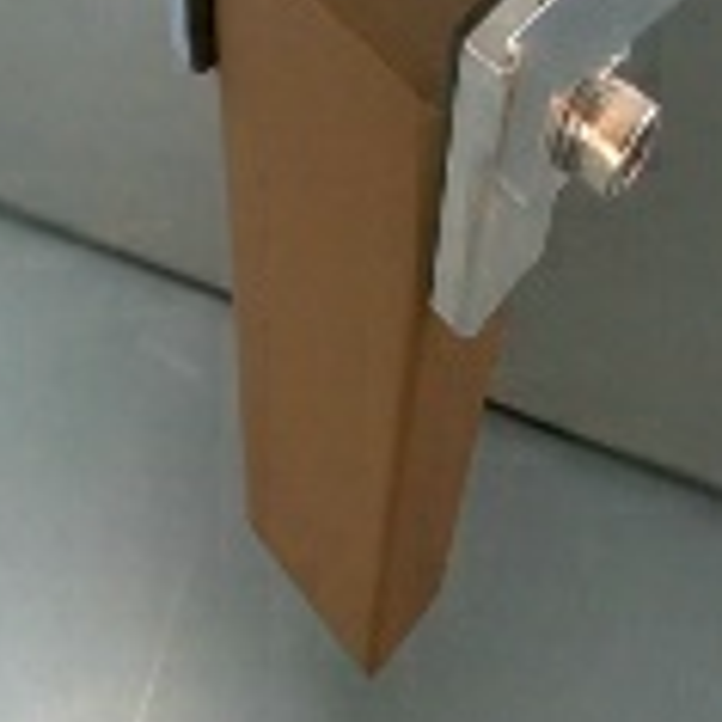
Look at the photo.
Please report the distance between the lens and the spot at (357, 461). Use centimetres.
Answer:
Its depth is about 18.2 centimetres.
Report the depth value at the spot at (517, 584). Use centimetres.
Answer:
Close to 36.4 centimetres.
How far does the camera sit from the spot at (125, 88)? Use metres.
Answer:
I'd say 0.386 metres.
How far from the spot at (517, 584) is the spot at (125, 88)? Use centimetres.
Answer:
Roughly 21.5 centimetres.
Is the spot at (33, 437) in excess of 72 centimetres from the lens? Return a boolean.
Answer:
false
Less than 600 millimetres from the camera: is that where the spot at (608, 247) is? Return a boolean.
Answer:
true
